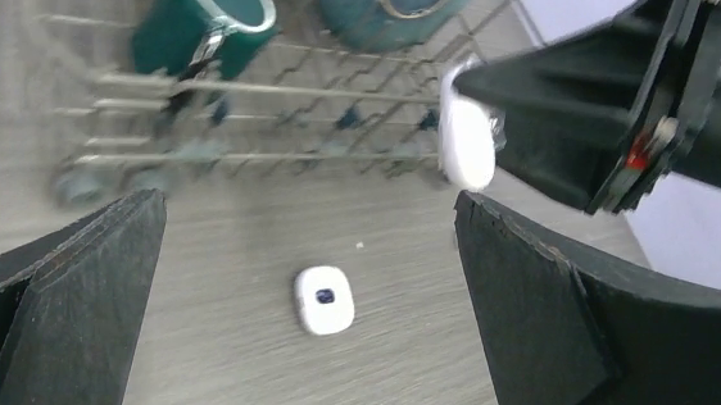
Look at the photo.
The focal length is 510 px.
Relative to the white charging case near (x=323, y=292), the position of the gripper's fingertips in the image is higher.
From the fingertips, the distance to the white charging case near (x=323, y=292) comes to 11in.
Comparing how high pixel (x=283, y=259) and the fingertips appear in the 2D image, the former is lower.
